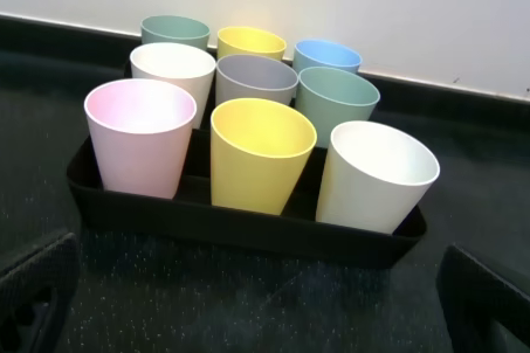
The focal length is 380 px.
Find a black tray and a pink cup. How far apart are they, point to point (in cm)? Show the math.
Black tray: at (247, 233), depth ≈ 28.3 cm
Pink cup: at (140, 133), depth ≈ 24.8 cm
Gap across the image ≈ 10.2 cm
Depth gap = 28.3 - 24.8 = 3.5 cm
Distance = sqrt(gap across the image^2 + depth gap^2) = sqrt(10.2^2 + 3.5^2) = 10.8 cm
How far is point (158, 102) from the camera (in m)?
0.31
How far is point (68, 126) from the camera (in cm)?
39.1
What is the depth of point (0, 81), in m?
0.44
